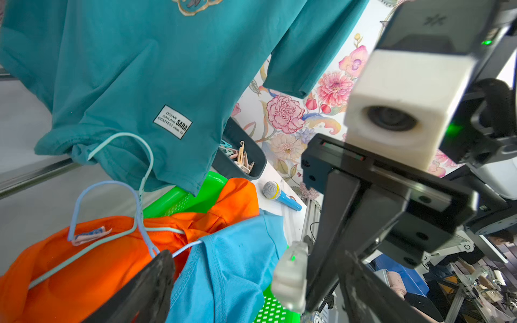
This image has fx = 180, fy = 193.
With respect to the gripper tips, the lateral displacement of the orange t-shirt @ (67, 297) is 141 mm to the left.
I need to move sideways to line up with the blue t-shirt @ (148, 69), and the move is 155 mm to the left.
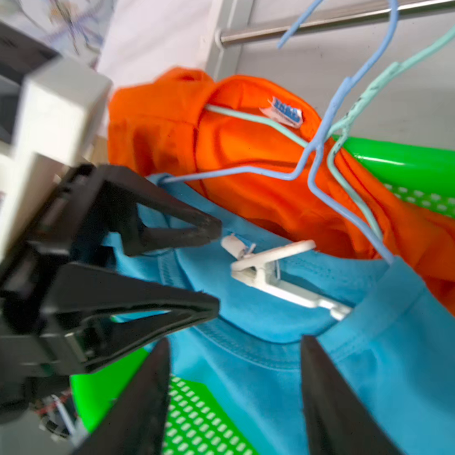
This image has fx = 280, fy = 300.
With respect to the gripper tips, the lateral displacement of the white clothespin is 12 mm to the right.
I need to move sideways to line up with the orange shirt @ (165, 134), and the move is 54 mm to the left.
